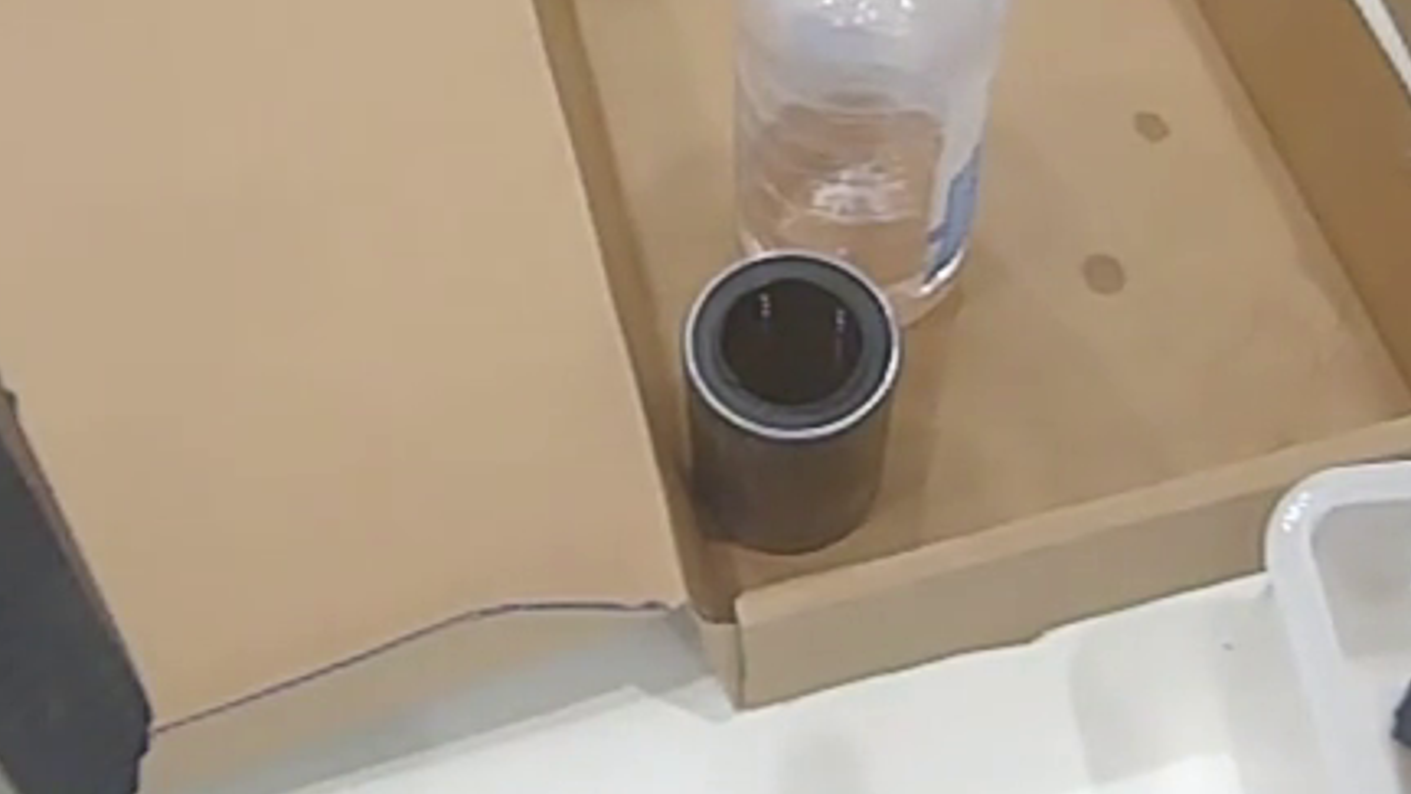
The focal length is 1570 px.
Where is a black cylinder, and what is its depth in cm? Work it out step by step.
Pixel: (795, 351)
Opposite edges: (687, 405), (890, 405)
Apparent span = 890 - 687 = 203 px
Actual span ~ 4.6 cm
Depth = focal length * actual span / apparent span = 1570 * 4.6 / 203 = 35.6 cm
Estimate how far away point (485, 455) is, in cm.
36.6
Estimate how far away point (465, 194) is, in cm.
40.7
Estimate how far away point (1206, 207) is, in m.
0.47
